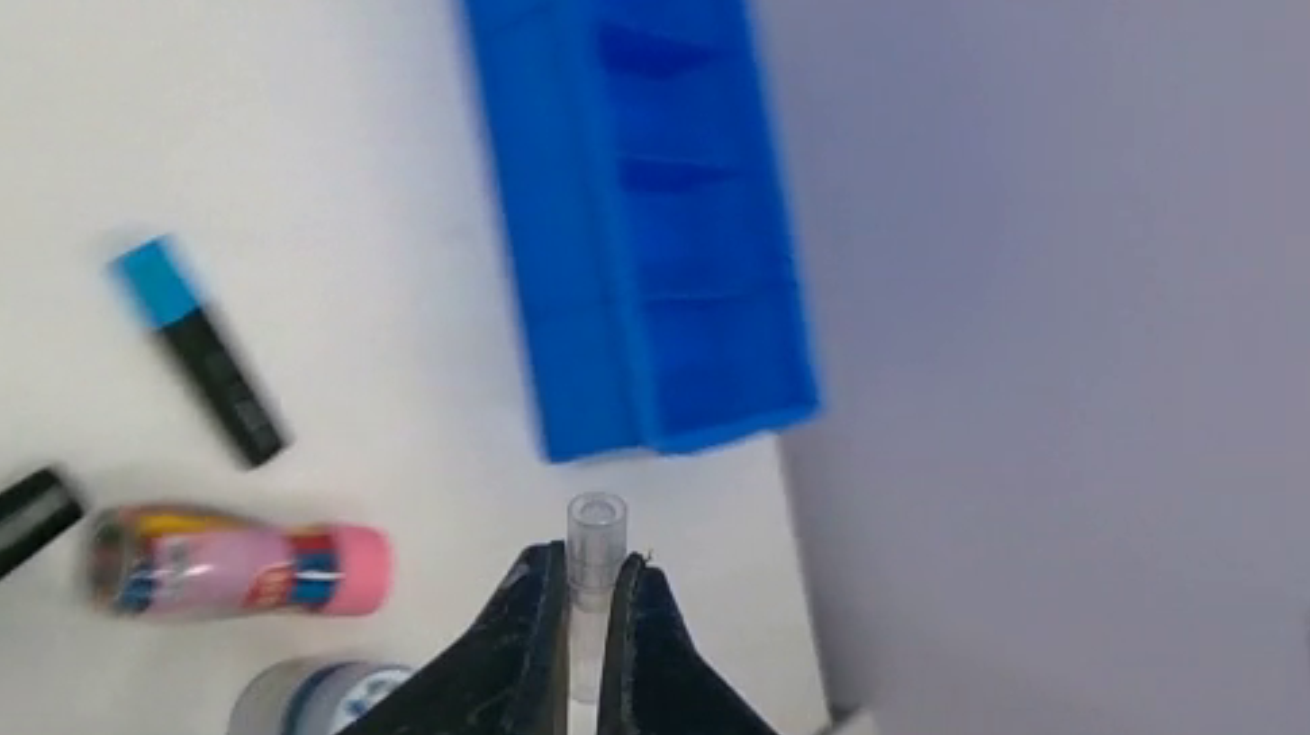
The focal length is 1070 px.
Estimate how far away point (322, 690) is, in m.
0.431
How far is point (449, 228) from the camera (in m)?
0.589
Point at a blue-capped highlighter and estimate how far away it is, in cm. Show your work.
Location: (166, 301)
Endpoints: (138, 250), (272, 457)
Size in the image = √((272 − 138)² + (457 − 250)²) = 247 px
Physical size ≈ 10.2 cm
Depth = focal length × physical size ÷ size in the image = 1070 × 10.2 ÷ 247 = 44.2 cm
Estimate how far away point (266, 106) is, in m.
0.505
